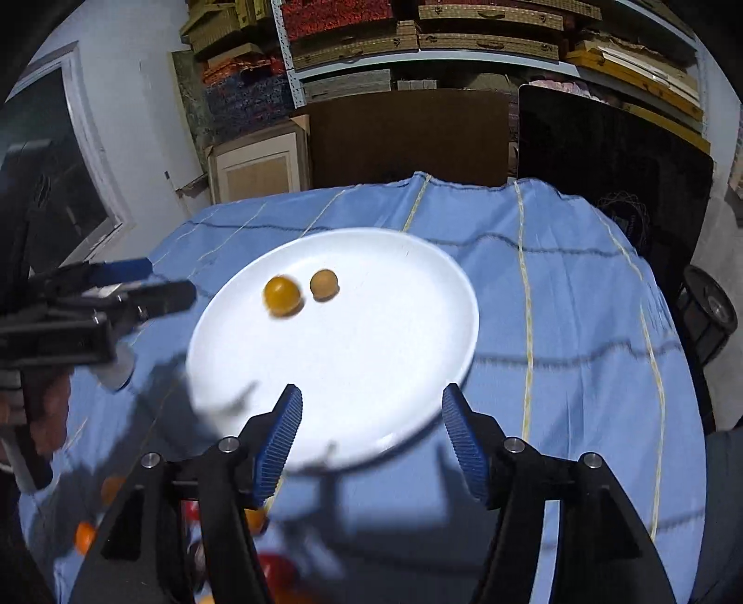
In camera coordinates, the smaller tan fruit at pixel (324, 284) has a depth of 27.7 centimeters.
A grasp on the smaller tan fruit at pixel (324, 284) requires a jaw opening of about 2.9 centimeters.
